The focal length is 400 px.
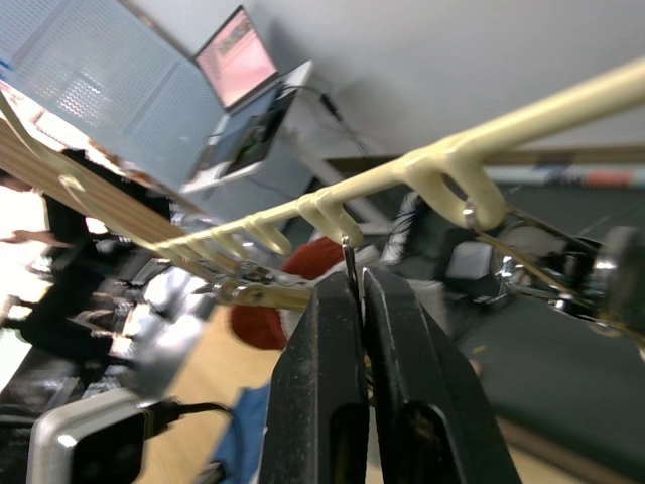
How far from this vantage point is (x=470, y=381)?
2.45 inches

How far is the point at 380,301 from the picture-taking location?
0.080 m

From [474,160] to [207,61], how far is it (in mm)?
1566

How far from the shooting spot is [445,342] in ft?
0.227

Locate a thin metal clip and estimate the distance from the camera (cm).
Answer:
(349, 264), 9.3 cm

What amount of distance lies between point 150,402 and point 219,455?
30.8 centimetres

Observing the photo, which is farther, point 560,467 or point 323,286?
point 560,467

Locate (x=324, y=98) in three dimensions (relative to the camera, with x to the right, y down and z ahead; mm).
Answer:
(-2, -392, 1099)

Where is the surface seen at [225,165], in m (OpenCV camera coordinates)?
(-0.306, -0.225, 1.215)

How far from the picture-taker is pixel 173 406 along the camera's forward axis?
0.241 meters

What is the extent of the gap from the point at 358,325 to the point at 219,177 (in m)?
1.187

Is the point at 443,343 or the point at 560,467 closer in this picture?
the point at 443,343

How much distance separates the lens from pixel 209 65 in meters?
1.435

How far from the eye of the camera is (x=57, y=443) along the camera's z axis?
18.8cm

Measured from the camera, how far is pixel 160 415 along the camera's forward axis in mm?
232

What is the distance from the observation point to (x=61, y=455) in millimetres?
187

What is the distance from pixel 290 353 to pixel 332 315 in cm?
1.0
